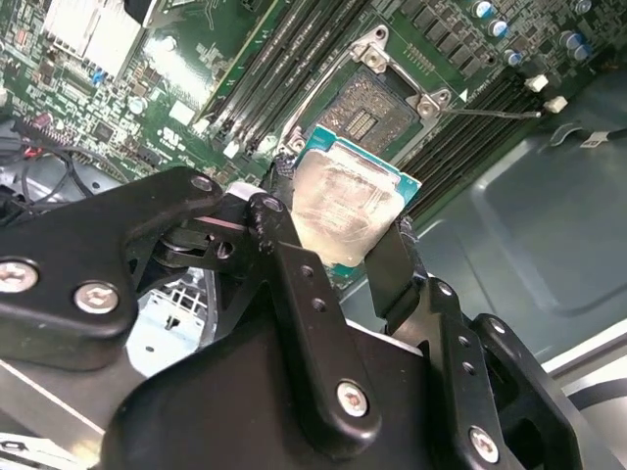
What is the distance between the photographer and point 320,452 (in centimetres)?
5.9

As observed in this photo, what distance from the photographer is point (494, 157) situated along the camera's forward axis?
26.5 cm

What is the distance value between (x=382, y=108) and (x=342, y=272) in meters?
0.130

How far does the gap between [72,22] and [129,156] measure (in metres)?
0.085

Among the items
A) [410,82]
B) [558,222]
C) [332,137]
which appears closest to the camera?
[332,137]

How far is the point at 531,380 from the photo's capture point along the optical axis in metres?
0.095

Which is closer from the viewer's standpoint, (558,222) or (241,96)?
(558,222)

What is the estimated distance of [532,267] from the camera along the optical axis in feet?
0.669

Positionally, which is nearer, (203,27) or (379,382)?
(379,382)

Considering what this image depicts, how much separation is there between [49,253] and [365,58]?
207 mm

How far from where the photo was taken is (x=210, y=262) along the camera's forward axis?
10.5cm

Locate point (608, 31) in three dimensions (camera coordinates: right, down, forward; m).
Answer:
(0.170, -0.115, 0.220)

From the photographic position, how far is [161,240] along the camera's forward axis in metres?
0.097

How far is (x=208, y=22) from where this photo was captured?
0.222 meters

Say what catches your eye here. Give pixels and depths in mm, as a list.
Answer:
- thin lever [490,112]: 245 mm

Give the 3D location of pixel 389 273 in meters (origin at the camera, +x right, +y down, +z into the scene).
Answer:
(0.027, 0.014, 0.138)

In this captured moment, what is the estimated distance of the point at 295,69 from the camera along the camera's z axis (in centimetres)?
23.4

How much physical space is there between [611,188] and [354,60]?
15.4 centimetres
